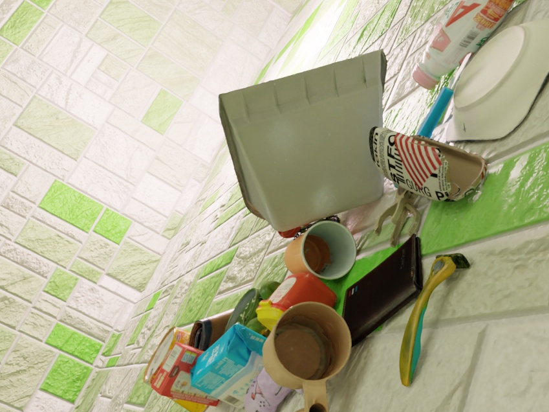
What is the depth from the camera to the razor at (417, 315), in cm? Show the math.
Edge pixels: (463, 255), (400, 380)
Physical size across the view ≈ 13.2 cm
Apparent size = √((463 − 400)² + (380 − 255)²) = 140 px
Focal length ≈ 590 px
Distance = focal length × physical size / apparent size = 590 × 13.2 / 140 = 55.6 cm
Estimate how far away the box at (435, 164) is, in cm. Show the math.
Edge pixels: (369, 140), (483, 181)
Physical size across the view ≈ 13.8 cm
Apparent size = √((483 − 369)² + (181 − 140)²) = 121 px
Distance = focal length × physical size / apparent size = 590 × 13.8 / 121 = 67.3 cm
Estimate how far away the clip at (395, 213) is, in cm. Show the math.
Edge pixels: (406, 190), (377, 236)
Physical size across the view ≈ 6.6 cm
Apparent size = √((406 − 377)² + (236 − 190)²) = 54 px
Distance = focal length × physical size / apparent size = 590 × 6.6 / 54 = 72.1 cm
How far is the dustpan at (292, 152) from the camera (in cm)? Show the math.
Edge pixels: (218, 113), (386, 66)
Physical size across the view ≈ 24.6 cm
Apparent size = √((386 − 218)² + (113 − 66)²) = 174 px
Distance = focal length × physical size / apparent size = 590 × 24.6 / 174 = 83.4 cm
